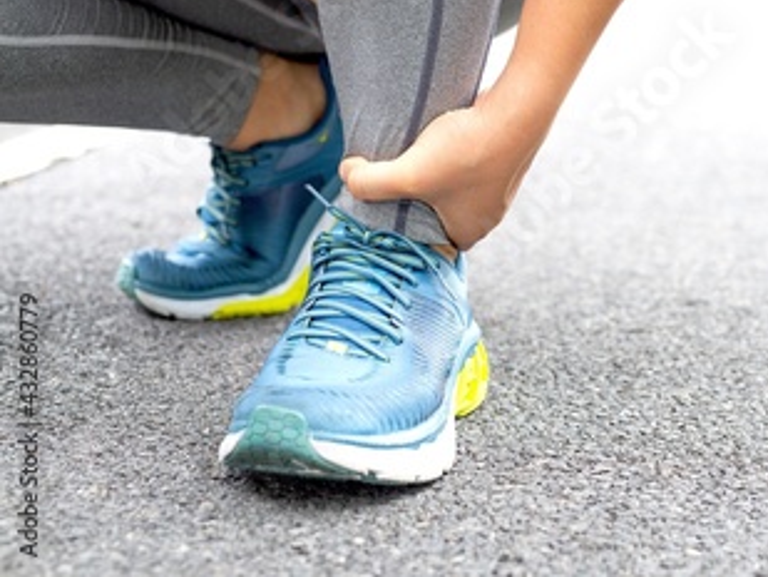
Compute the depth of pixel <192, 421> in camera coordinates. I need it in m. 1.085 m
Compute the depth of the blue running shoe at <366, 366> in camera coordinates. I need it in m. 1.012 m
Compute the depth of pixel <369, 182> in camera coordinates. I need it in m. 1.023 m
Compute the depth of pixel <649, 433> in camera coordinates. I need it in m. 1.089 m
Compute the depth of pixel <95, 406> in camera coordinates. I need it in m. 1.107 m
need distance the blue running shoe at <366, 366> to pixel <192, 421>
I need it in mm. 125 mm
